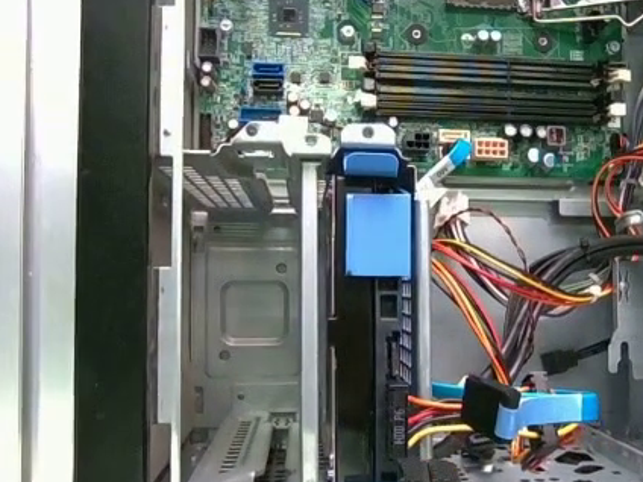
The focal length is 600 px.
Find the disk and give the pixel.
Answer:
(370, 343)

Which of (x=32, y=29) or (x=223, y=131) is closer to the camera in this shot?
(x=223, y=131)

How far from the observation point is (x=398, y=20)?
344mm

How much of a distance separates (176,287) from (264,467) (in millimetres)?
97

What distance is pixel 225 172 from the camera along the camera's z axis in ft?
0.731

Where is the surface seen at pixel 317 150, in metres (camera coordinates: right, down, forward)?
(-0.001, -0.028, 0.191)

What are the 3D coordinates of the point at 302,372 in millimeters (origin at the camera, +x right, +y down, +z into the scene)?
(-6, 42, 191)

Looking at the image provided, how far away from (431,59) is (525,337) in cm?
16.3

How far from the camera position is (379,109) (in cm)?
33.3

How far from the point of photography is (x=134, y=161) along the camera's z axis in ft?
0.574

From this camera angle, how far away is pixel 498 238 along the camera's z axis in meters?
0.349

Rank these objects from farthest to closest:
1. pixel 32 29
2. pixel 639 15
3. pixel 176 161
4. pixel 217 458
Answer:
pixel 32 29 → pixel 639 15 → pixel 217 458 → pixel 176 161

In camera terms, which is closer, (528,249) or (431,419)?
(431,419)

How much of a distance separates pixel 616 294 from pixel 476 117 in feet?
0.406

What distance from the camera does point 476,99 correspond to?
0.336 m

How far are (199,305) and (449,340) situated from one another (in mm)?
144

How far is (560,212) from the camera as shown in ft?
1.130

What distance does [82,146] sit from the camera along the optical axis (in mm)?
174
